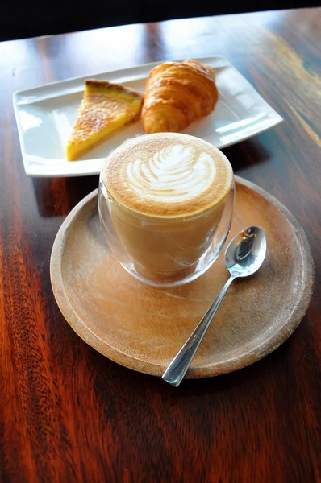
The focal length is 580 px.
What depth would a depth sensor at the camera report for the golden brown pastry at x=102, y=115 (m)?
0.558 m.

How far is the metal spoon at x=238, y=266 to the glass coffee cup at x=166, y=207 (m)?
0.075 m.

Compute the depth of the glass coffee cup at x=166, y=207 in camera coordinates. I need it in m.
0.355 m.

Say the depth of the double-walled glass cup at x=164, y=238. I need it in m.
0.367 m.

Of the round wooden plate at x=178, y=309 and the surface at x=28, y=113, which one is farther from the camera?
The surface at x=28, y=113.

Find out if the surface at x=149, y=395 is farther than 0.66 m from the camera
No.

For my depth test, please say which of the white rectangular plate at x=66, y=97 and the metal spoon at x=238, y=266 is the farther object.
The white rectangular plate.

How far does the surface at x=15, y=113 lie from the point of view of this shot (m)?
0.538 m.

